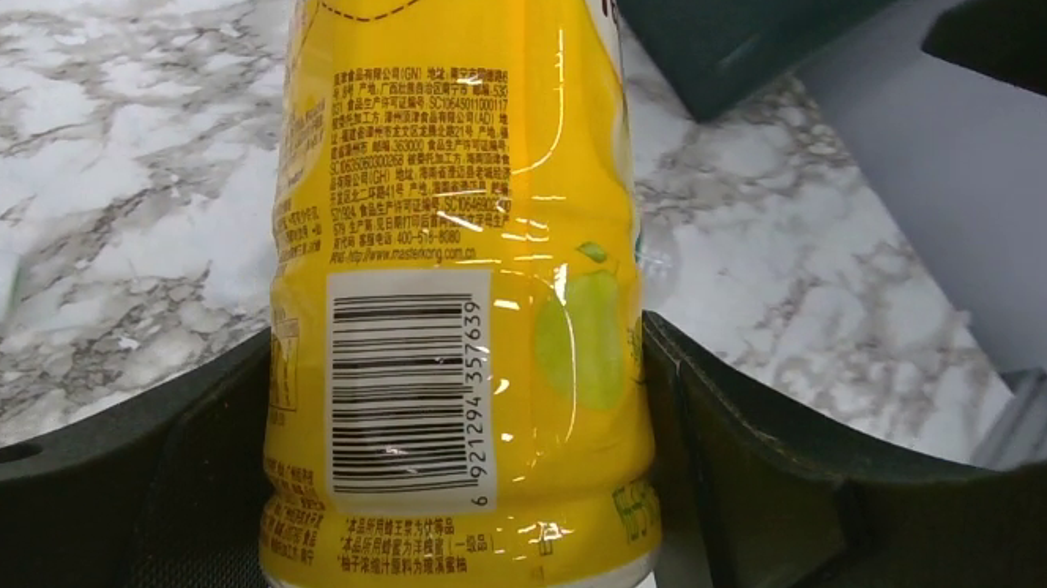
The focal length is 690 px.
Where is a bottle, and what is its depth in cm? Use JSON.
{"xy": [461, 440], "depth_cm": 8.5}
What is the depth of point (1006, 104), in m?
0.61
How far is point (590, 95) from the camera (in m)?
0.10
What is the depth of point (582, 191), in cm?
9.9
